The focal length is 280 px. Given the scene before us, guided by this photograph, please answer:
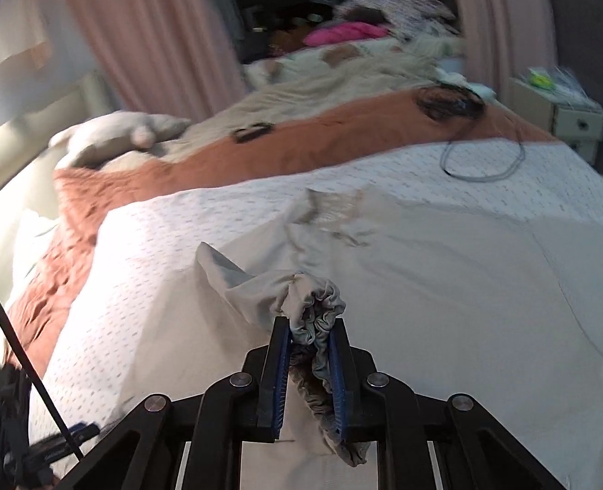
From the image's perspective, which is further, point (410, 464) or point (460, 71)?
point (460, 71)

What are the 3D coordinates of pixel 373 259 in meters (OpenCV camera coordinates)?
(0.085, 0.017, 0.331)

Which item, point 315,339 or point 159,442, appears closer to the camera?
point 159,442

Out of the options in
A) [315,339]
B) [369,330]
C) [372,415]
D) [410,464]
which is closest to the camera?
[410,464]

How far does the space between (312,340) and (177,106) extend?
154.6cm

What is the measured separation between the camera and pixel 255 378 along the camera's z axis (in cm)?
7.9

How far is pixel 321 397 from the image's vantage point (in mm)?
117

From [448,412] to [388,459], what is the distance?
0.080 ft

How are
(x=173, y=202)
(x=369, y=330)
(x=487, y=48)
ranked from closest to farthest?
(x=369, y=330), (x=173, y=202), (x=487, y=48)

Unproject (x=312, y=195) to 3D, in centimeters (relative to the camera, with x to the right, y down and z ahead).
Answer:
(1.6, -7.6, 43.1)

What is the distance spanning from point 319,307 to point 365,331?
17.5cm

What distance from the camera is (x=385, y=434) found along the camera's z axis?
0.06 metres

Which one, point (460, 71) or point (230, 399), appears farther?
point (460, 71)

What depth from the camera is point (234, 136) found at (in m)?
0.63

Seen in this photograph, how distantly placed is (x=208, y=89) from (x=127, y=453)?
150.8 cm

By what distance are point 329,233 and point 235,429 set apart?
323mm

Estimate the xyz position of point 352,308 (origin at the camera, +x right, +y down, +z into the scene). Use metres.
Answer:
(0.054, 0.067, 0.295)

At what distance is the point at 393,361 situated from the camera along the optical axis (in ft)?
0.81

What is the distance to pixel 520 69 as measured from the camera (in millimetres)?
967

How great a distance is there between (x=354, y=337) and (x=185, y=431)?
0.763ft

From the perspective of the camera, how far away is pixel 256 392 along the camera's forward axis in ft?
0.24

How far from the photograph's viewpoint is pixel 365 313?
0.29 metres

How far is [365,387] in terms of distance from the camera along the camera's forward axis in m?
0.07
